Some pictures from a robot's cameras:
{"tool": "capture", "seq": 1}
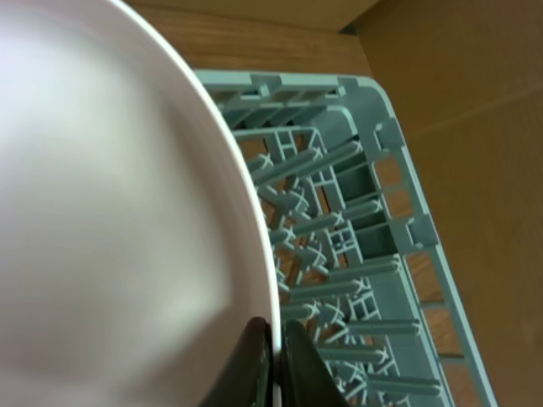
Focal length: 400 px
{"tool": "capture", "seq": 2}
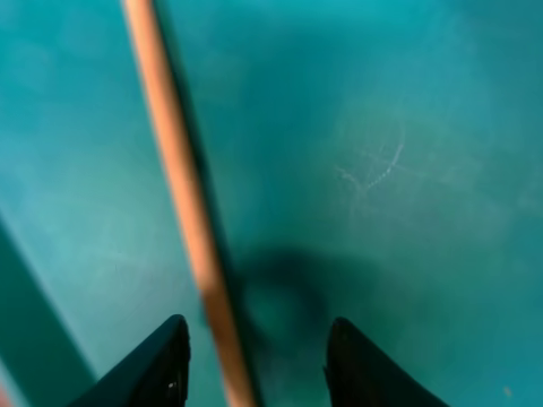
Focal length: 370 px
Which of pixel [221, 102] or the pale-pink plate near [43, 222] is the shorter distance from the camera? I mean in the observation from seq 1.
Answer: The pale-pink plate near [43, 222], by the look of it.
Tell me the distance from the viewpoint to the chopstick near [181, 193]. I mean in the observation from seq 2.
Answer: Close to 9.8 centimeters.
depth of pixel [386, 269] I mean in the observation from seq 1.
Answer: Roughly 34.4 centimeters.
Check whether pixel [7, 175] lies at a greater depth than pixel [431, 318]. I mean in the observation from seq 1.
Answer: Nope.
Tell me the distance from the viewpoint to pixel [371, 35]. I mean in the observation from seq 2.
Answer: 9.0 centimeters, roughly.
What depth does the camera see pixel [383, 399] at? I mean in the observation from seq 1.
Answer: Depth: 37.2 centimeters.
